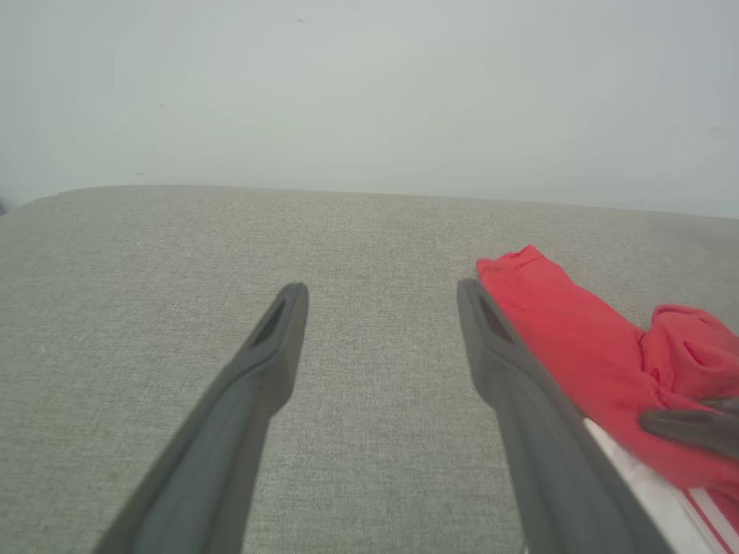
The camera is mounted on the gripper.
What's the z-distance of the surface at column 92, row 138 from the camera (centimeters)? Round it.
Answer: 58 centimeters
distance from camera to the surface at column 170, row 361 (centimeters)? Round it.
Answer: 23 centimeters
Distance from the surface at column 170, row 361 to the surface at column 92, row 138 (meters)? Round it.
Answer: 0.53 meters
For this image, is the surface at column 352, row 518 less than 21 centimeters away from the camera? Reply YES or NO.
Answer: YES
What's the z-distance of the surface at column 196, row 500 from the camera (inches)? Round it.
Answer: 2 inches
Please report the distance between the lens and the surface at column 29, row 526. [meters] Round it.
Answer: 0.16 meters
